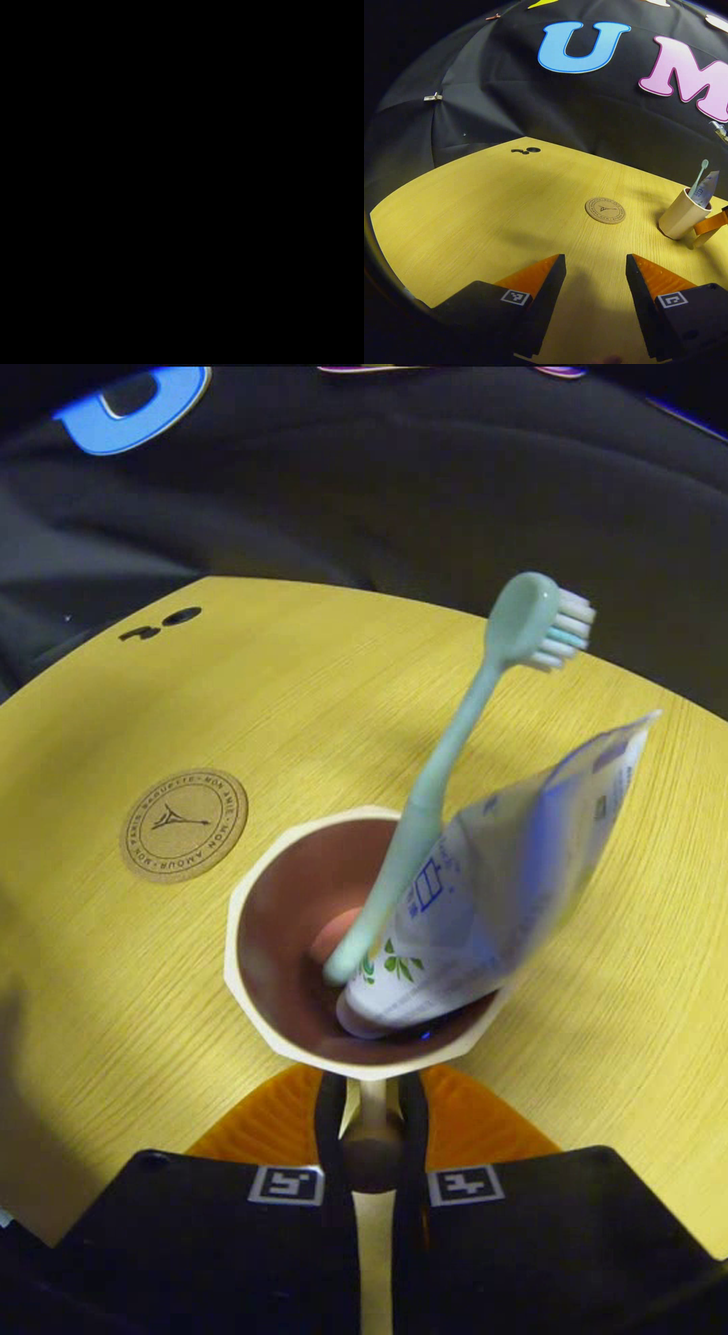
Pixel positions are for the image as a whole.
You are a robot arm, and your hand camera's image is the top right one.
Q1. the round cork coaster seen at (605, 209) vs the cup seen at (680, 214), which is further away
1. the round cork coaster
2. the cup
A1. 1.

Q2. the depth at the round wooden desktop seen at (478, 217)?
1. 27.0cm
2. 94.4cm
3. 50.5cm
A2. 1.

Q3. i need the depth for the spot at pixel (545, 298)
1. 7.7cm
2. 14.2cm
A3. 1.

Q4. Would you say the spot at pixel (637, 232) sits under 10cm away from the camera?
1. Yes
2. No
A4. 2.

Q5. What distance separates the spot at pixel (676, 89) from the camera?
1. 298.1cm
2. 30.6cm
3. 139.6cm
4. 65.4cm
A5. 2.

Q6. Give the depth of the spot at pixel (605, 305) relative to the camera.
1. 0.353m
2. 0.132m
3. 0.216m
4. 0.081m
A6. 2.

